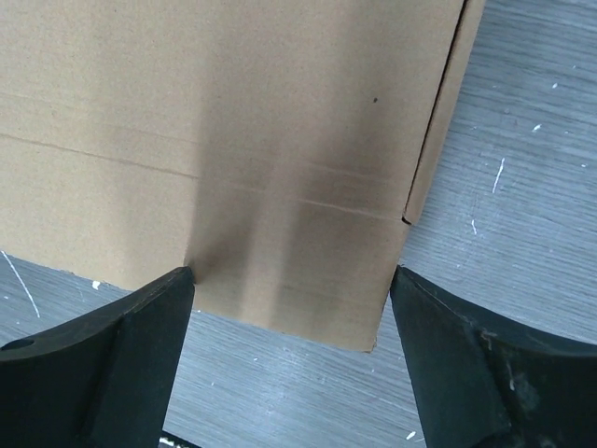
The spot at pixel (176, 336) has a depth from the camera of 0.13 m.
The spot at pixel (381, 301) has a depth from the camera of 0.14 m.
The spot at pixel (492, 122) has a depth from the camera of 0.16 m.
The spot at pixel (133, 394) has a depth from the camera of 0.10 m.
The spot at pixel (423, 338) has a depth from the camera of 0.11 m.
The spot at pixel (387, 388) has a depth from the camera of 0.23 m.
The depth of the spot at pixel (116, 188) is 0.14 m.
